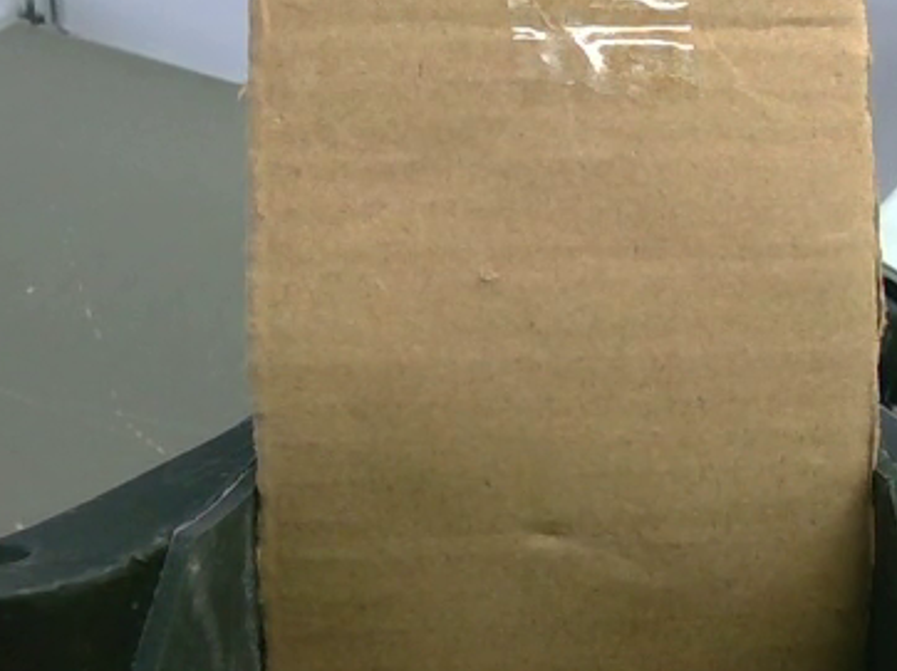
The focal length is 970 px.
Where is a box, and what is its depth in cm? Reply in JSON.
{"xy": [568, 271], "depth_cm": 9.6}
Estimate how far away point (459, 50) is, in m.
0.094
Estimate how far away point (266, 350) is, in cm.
9.5
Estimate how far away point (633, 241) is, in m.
0.096
